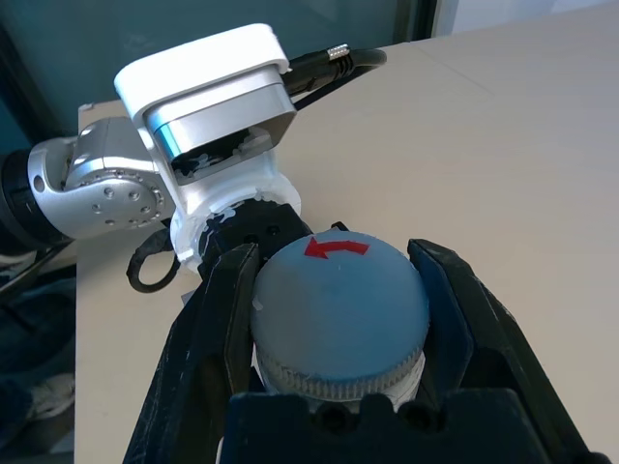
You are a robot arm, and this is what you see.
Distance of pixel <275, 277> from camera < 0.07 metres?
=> no
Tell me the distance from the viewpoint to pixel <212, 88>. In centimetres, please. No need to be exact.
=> 12 centimetres
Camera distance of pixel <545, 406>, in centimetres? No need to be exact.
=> 7 centimetres
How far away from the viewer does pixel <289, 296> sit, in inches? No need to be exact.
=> 4 inches
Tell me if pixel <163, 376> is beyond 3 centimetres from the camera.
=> yes
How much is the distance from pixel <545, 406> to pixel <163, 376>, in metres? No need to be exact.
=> 0.07 metres
